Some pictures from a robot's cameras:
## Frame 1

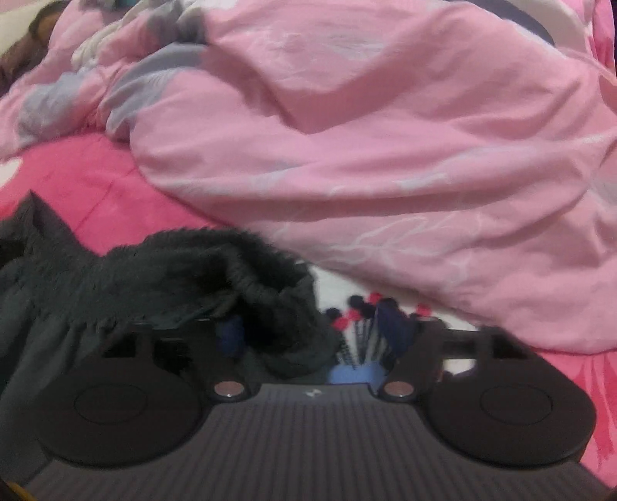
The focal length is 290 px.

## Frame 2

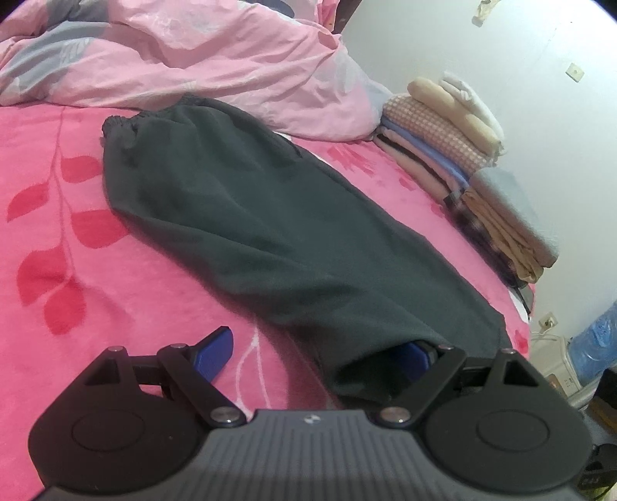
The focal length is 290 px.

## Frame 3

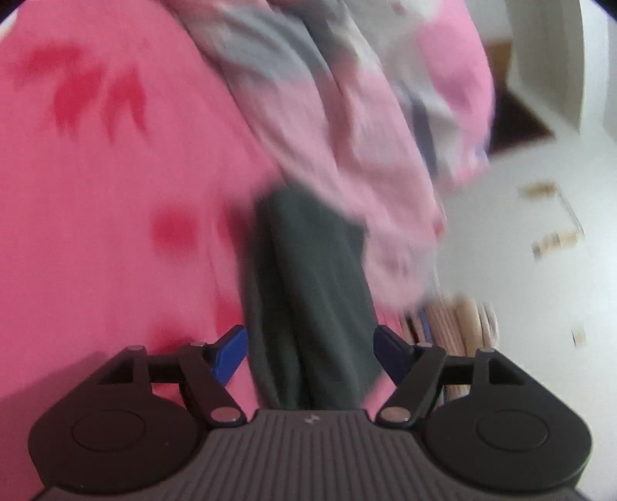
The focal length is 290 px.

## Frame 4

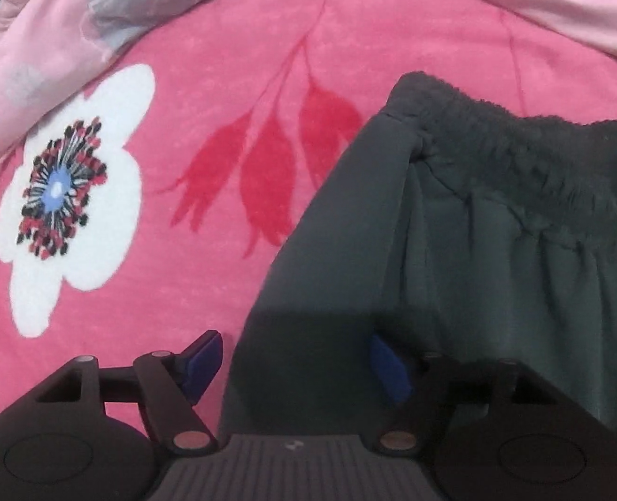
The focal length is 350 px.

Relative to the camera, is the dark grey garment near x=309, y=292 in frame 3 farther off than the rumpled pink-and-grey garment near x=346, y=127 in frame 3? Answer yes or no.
no
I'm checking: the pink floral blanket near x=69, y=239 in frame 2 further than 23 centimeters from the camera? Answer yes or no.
no
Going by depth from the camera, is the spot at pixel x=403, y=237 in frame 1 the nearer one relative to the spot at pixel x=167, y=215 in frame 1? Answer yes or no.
yes
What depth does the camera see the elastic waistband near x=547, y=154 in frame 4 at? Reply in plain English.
Maybe 11.9 centimeters.
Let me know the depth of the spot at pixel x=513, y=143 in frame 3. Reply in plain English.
156.1 centimeters.
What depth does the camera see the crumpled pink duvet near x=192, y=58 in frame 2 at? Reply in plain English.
Approximately 32.2 centimeters.
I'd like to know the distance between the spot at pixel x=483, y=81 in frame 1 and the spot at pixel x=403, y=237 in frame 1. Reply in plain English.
The distance is about 12.4 centimeters.
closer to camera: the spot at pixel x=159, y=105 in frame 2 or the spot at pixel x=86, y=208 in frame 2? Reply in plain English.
It looks like the spot at pixel x=86, y=208 in frame 2 is nearer.
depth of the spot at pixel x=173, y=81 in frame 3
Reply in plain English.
Around 19.9 centimeters.
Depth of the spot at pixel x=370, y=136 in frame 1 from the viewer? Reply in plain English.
Depth: 17.0 centimeters.
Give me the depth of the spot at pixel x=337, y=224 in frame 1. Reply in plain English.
The spot at pixel x=337, y=224 in frame 1 sits about 15.6 centimeters away.
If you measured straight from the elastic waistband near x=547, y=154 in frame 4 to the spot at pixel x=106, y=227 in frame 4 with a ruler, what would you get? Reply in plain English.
They're about 25.6 centimeters apart.
